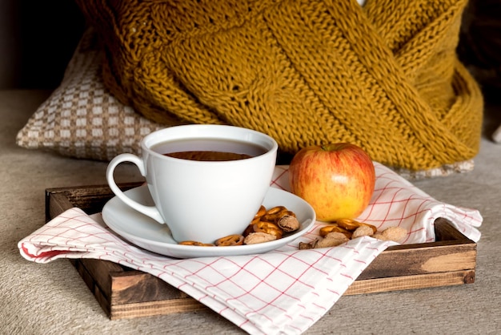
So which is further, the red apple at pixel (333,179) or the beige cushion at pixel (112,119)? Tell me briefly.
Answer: Probably the beige cushion.
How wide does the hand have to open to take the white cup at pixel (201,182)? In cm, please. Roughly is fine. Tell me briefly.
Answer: 8 centimeters or so.
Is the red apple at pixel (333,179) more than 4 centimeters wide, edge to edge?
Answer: yep
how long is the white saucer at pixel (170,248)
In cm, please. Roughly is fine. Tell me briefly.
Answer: It's 15 centimeters long.
